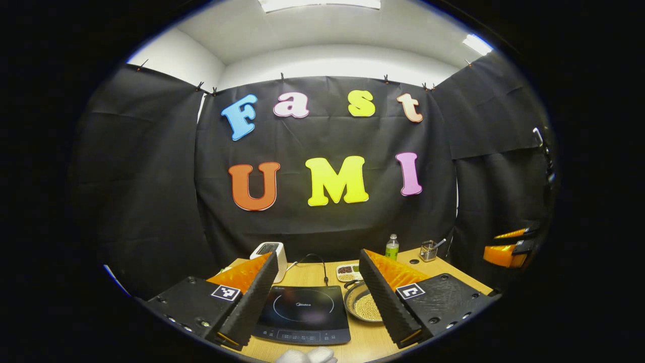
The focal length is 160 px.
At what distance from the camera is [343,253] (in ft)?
2.71

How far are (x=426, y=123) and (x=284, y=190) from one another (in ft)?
3.46

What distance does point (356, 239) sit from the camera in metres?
0.83

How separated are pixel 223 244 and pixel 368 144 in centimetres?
110.3

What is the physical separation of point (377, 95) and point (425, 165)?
0.62 metres

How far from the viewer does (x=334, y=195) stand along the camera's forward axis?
847 millimetres

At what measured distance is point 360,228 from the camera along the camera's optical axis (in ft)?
2.74

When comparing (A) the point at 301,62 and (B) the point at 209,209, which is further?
(A) the point at 301,62

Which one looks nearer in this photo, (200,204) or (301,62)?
(200,204)

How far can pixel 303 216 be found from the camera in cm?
83.0

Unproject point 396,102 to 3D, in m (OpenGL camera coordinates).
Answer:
(0.520, 0.644, -0.894)

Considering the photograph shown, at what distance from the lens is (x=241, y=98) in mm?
873

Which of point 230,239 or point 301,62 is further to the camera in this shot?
point 301,62

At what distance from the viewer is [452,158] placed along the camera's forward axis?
834 millimetres

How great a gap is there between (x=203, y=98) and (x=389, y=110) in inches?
55.32

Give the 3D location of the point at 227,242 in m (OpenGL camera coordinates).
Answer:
(-0.572, -0.397, -0.803)

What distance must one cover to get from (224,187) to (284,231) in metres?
0.45

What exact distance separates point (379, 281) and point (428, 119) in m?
1.24

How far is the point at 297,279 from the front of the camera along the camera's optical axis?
601 mm

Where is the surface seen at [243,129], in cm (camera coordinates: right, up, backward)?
(-48.2, 38.8, -86.1)

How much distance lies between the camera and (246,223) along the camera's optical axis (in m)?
0.81
